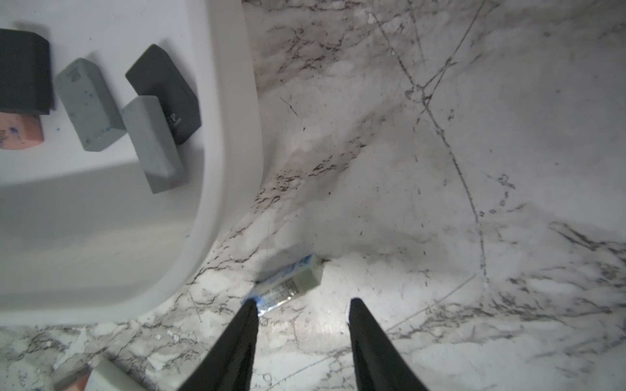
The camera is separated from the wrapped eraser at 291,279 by 10.8 cm.
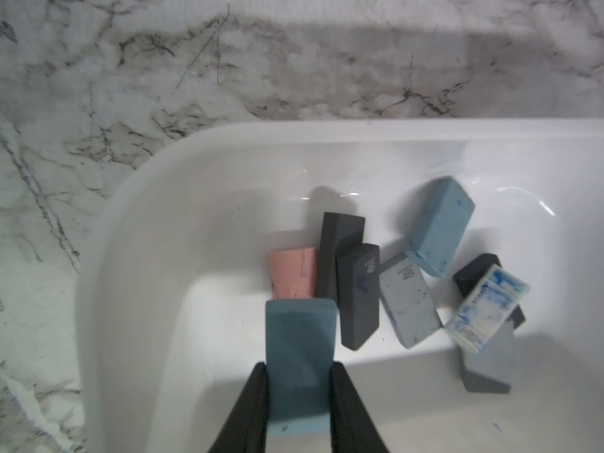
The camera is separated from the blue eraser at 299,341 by 8.5 cm.
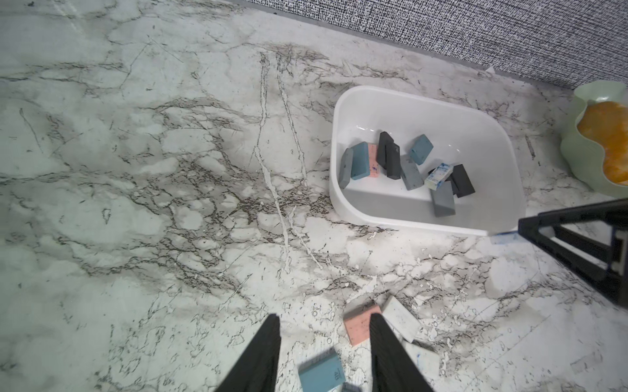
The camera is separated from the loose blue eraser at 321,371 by 22.1 cm.
